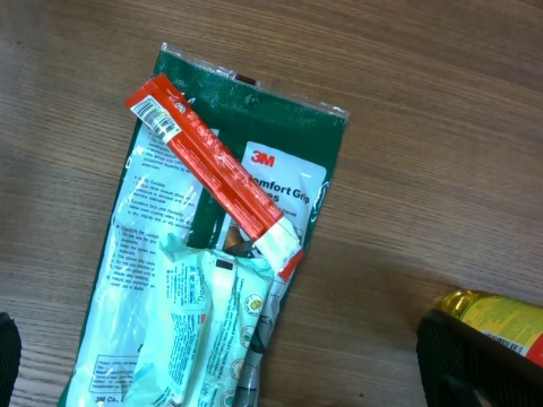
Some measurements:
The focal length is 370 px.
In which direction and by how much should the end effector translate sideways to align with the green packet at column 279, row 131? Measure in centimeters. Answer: 3.7 centimeters to the right
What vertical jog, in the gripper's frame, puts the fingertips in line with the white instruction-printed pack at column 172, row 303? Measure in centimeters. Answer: 7.3 centimeters down
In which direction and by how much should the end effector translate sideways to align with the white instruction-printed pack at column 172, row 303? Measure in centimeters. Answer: 3.1 centimeters to the left
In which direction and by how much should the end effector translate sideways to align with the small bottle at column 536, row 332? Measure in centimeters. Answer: 18.2 centimeters to the right
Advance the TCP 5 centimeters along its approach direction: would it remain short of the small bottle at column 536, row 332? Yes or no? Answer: yes
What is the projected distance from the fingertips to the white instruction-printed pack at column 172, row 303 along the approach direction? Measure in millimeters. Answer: 94 millimeters
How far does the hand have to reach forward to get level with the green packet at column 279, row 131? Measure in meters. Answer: 0.183 meters
